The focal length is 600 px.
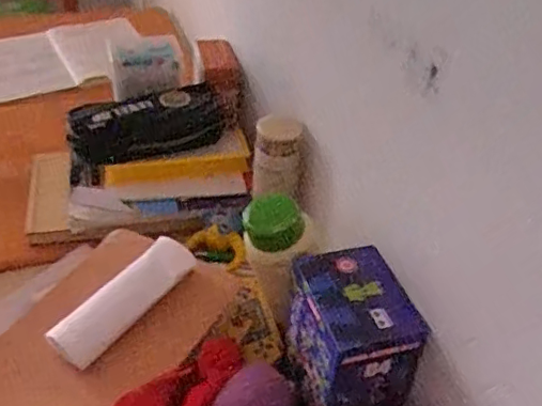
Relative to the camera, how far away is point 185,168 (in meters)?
0.856

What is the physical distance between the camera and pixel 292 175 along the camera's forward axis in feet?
2.284

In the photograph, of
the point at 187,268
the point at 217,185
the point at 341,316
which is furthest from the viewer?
the point at 217,185

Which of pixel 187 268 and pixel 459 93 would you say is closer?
pixel 459 93

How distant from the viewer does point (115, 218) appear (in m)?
0.782

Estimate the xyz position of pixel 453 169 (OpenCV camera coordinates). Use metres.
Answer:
(0.178, -0.033, 0.595)

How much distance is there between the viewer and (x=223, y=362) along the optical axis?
57.7 centimetres

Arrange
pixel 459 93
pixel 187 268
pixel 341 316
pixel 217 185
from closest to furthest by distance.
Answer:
pixel 341 316, pixel 459 93, pixel 187 268, pixel 217 185

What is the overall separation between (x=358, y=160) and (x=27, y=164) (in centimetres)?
55.7

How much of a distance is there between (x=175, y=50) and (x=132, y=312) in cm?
44.4

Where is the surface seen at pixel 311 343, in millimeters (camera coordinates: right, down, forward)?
(37, 128, 550)

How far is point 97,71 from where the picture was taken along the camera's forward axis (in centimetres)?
112.4

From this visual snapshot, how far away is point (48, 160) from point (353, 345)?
1.937ft

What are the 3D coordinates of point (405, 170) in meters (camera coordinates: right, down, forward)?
(0.133, -0.032, 0.599)

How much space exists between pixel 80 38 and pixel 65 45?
0.123 feet

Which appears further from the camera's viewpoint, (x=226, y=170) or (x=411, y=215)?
(x=226, y=170)

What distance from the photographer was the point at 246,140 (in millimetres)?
887

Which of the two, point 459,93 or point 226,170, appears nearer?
point 459,93

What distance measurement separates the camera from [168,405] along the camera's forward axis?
0.552m

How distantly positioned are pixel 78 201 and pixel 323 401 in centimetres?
43.3

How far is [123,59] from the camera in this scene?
0.866m

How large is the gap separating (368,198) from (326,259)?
0.303 feet

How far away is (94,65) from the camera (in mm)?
1144
